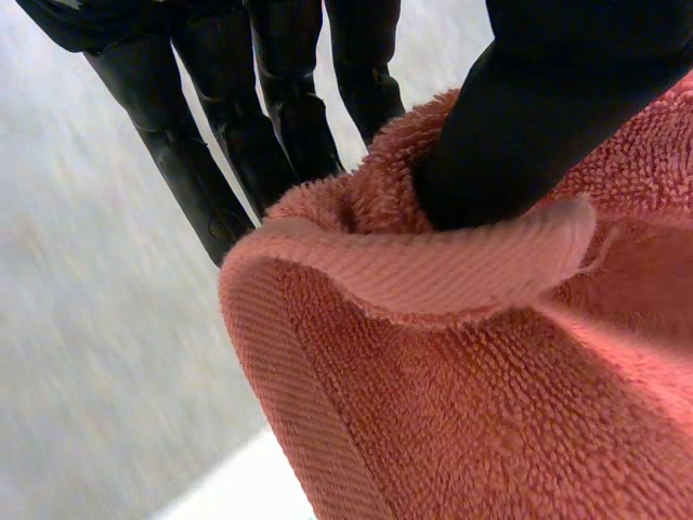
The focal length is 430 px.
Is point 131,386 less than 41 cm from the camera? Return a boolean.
false
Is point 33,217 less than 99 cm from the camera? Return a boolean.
true
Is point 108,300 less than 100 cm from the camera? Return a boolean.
true
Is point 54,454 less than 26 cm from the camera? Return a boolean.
false
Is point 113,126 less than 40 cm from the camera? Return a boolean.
false
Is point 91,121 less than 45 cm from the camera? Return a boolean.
false
